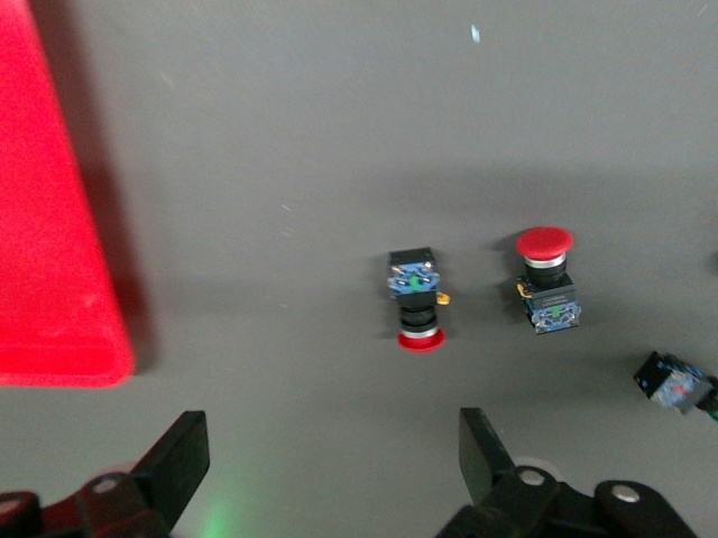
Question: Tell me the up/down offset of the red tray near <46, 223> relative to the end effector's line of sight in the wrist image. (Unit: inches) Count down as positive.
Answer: -3.4

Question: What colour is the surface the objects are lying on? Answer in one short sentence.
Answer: The surface is grey.

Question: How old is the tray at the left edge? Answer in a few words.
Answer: Can't tell from the photo.

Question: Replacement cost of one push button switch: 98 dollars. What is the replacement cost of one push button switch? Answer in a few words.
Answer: 98 dollars

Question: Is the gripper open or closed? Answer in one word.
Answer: Open

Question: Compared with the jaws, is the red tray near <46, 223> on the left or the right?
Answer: left

